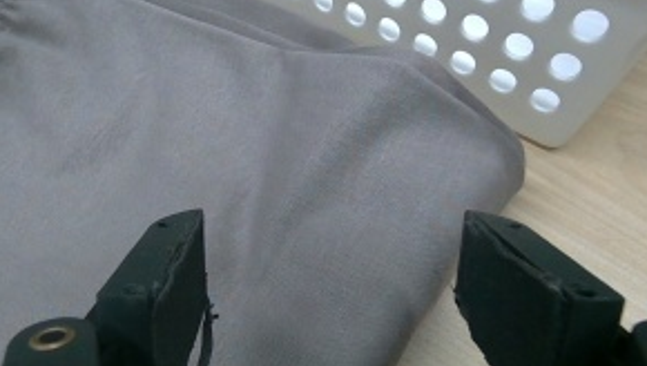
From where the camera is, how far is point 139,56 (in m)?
0.180

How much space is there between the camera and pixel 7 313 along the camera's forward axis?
0.424ft

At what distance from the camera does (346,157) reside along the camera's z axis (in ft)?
0.448

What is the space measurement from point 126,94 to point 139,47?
2.0 centimetres

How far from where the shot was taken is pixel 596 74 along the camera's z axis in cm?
14.9

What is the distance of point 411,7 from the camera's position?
0.556 ft

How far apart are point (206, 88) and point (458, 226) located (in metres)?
0.097

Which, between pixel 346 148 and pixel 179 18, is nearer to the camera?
pixel 346 148

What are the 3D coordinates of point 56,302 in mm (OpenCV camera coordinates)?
(-73, 33, 127)

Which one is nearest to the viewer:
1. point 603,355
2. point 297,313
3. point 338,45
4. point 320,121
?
point 603,355

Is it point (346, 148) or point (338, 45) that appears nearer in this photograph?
point (346, 148)

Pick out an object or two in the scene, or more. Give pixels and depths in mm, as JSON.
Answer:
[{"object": "basket", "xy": [442, 23], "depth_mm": 167}]

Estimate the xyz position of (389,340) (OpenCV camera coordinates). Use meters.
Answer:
(0.016, 0.038, 0.118)

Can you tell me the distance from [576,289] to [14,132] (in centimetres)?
18.0

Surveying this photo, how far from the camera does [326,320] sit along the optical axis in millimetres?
119

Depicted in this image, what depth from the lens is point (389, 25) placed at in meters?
0.181

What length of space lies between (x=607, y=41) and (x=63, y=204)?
6.65 inches

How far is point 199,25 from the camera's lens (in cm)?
18.1
